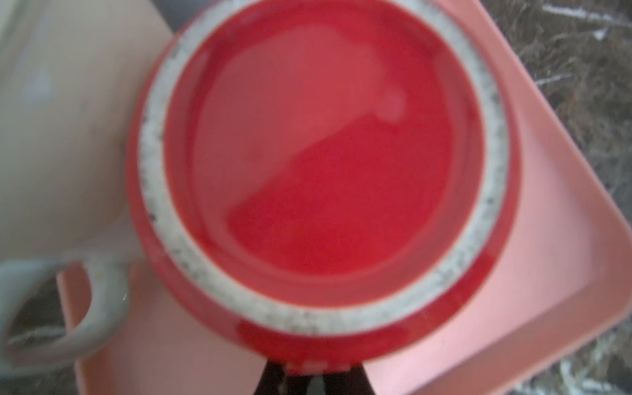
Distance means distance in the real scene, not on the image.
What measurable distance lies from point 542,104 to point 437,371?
14.9 cm

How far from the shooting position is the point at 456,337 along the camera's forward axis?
11.8cm

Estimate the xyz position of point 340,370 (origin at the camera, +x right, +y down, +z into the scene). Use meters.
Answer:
(0.007, 0.046, 0.064)

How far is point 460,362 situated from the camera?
11.5 cm

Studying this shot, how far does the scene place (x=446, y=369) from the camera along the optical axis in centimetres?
11.5

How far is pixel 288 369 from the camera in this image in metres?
0.061

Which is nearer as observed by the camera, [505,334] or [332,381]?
[332,381]

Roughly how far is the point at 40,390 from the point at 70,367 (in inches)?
0.62

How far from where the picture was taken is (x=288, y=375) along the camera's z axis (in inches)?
2.51

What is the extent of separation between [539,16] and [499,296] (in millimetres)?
184

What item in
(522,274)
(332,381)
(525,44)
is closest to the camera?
(332,381)

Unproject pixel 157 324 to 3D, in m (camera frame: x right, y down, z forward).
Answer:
(-0.079, 0.060, 0.113)

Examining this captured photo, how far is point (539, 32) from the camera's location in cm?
16.3

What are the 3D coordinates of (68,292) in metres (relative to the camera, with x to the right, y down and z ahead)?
(-0.117, 0.042, 0.106)

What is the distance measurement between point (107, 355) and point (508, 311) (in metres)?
0.202

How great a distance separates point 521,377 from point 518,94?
0.143 m

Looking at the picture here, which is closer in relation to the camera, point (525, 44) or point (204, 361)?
point (204, 361)

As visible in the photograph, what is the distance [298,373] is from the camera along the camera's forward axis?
0.065 m

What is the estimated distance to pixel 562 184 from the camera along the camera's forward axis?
135 mm

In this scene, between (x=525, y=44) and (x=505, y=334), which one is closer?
(x=505, y=334)

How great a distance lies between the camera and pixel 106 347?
0.109 metres

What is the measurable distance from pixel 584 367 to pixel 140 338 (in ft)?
0.741

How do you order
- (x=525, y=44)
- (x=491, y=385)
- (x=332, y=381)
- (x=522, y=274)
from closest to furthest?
(x=332, y=381) < (x=491, y=385) < (x=522, y=274) < (x=525, y=44)
